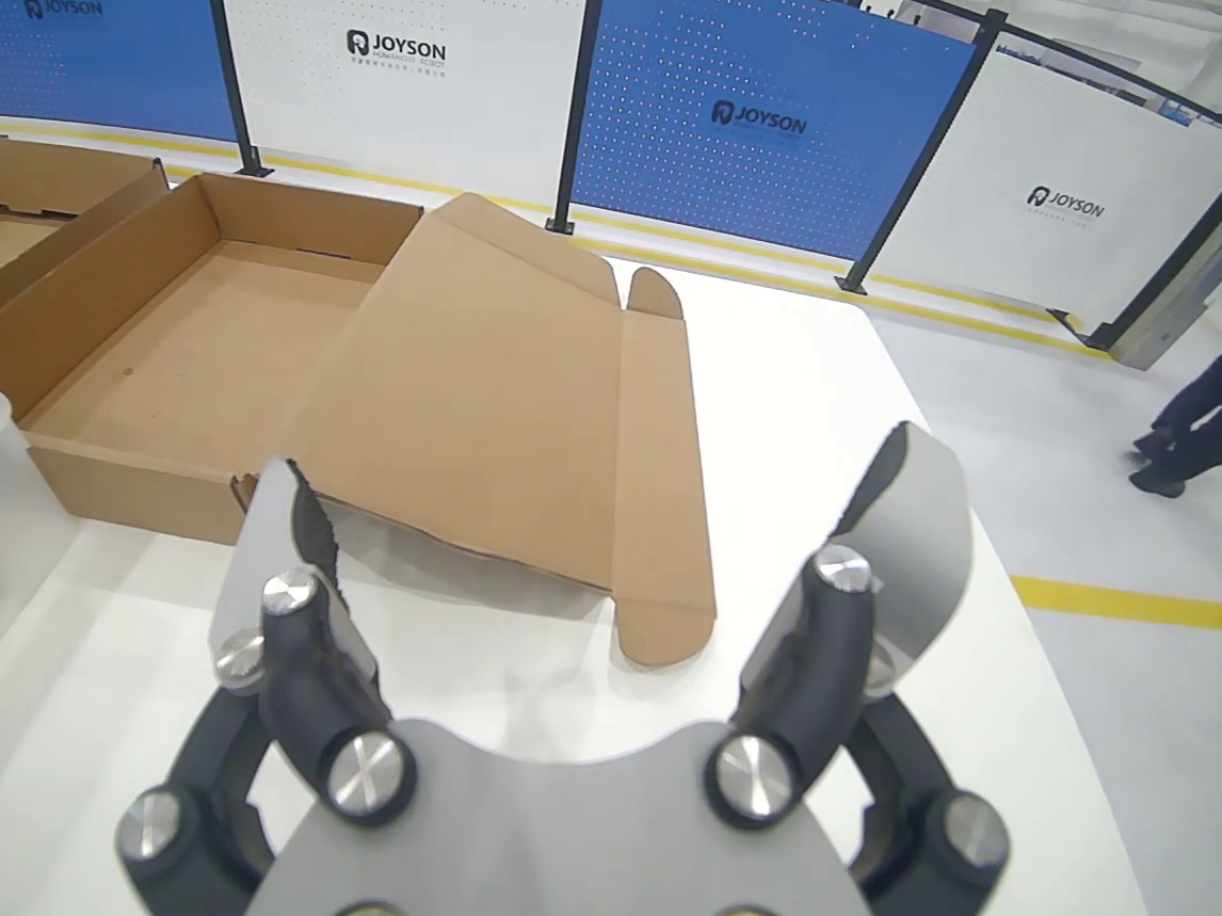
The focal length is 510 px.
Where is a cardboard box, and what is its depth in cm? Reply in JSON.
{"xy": [473, 392], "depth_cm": 33.6}
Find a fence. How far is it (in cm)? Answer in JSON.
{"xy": [843, 114], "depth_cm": 200.0}
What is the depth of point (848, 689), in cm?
6.7
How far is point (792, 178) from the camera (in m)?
2.22
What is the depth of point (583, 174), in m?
2.31
